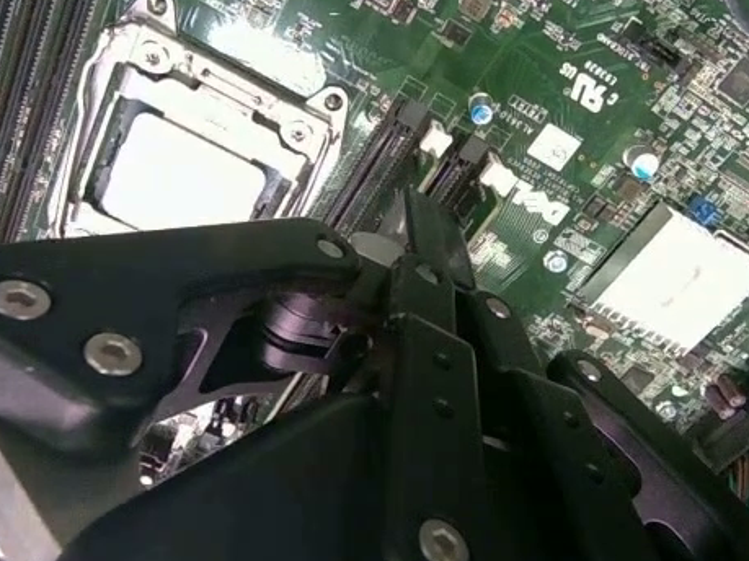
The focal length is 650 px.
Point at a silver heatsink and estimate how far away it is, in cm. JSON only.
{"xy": [666, 278], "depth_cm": 21.6}
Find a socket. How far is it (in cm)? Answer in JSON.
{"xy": [195, 157], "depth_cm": 19.7}
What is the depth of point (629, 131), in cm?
19.9
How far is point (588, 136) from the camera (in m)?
0.200
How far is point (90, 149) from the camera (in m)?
0.199
